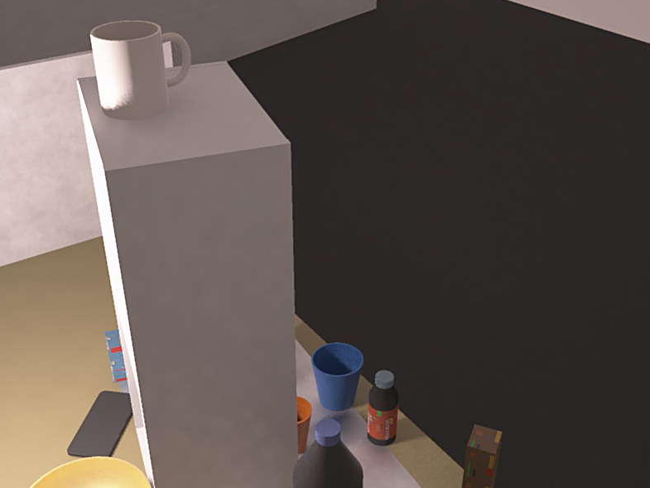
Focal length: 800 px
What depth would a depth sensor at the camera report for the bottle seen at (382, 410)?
1.31 m
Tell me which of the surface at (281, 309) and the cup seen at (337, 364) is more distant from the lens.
the cup seen at (337, 364)
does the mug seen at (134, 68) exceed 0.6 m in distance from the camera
yes
